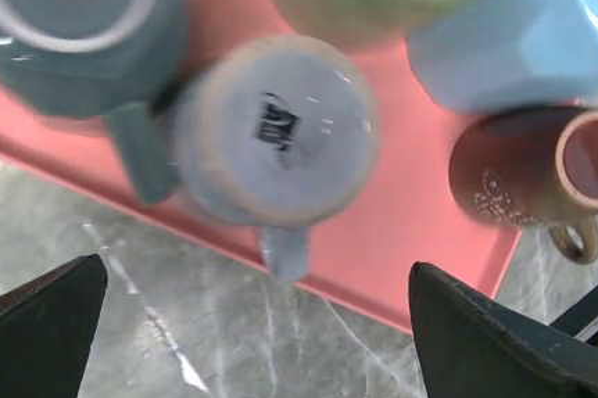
Prompt: If the gripper moves 200 mm in the direction it points, is it still short of the mug at x=550, y=168, or not?
Response: No

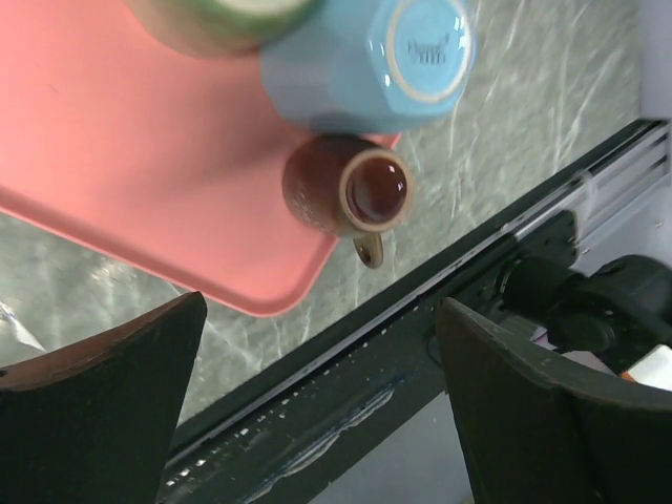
Prompt: If the gripper moves 64 mm in the direction it points, is it still short of the green mug at x=206, y=28, or not?
Response: Yes

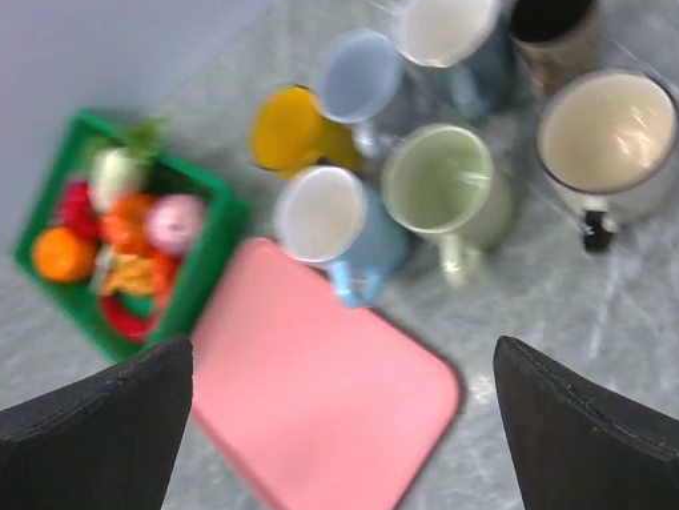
Prompt: If the gripper moves 120 mm in the direction it points, is it still short of the pink tray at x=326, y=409, or not?
Response: Yes

